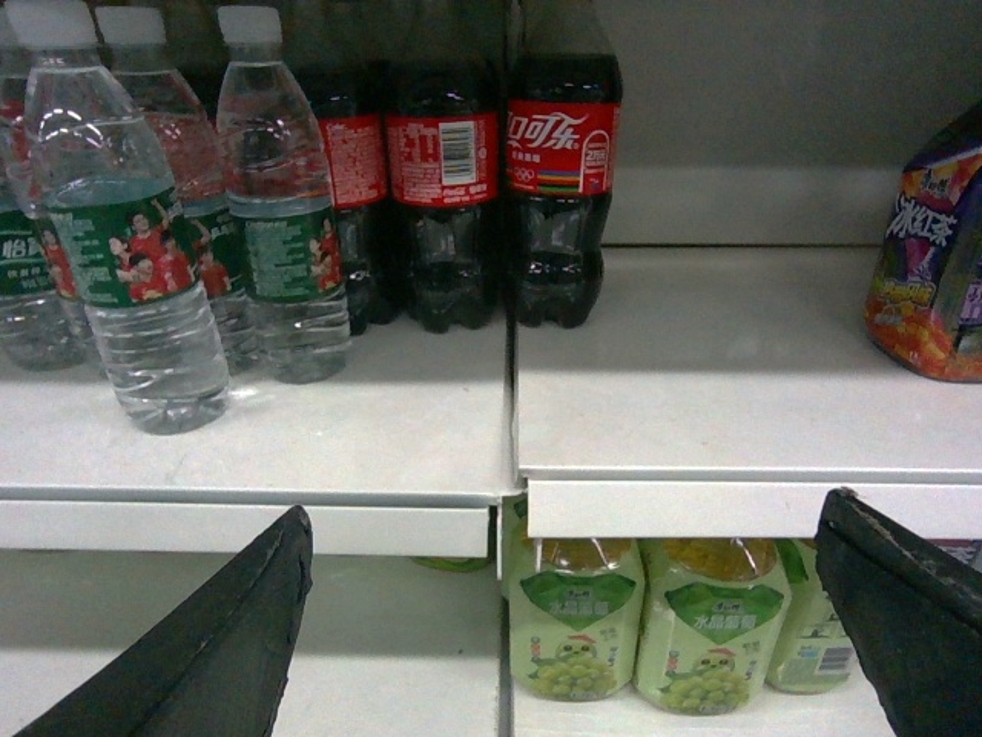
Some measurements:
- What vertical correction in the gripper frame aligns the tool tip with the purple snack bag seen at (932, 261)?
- 5.1 centimeters down
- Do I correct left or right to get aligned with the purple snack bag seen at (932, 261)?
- right
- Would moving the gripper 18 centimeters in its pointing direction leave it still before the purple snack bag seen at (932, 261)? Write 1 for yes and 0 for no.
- 1
